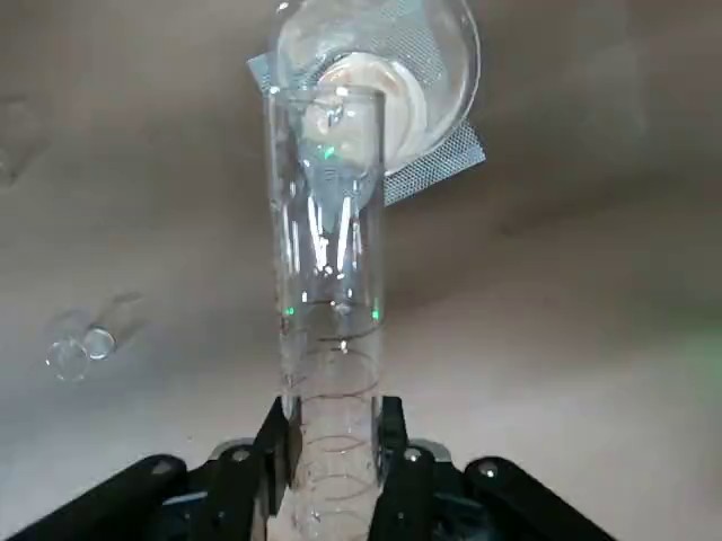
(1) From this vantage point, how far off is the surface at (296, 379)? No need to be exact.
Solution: about 123mm
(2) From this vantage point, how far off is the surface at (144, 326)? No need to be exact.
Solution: about 441mm
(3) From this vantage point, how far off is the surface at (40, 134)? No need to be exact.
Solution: about 407mm
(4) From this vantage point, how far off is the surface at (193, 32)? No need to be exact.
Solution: about 405mm
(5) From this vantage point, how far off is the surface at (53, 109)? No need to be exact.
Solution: about 405mm
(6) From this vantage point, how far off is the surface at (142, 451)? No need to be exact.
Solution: about 460mm
